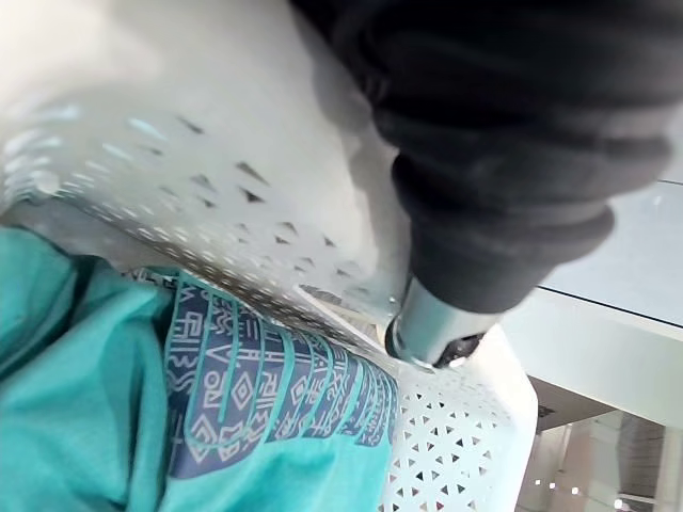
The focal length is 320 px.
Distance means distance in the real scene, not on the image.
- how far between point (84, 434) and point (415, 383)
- approx. 0.210m
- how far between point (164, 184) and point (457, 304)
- approx. 0.089m
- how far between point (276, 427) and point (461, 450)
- approx. 0.162m
